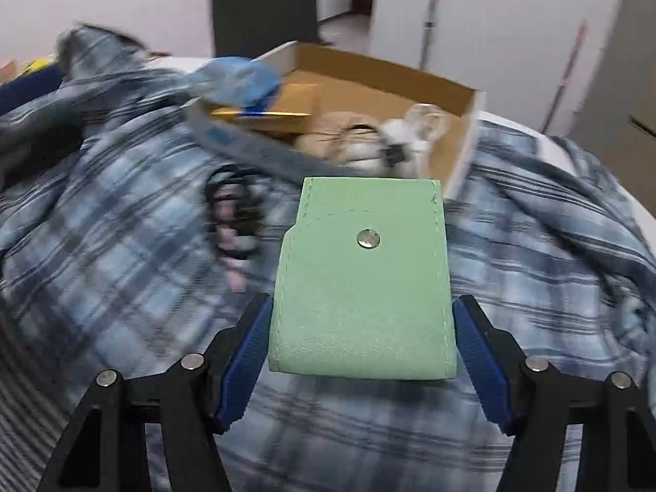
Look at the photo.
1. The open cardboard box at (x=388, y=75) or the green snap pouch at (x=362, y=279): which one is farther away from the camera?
The open cardboard box.
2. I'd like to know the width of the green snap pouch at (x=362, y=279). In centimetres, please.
7 cm.
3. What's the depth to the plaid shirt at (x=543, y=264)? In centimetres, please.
22 cm.
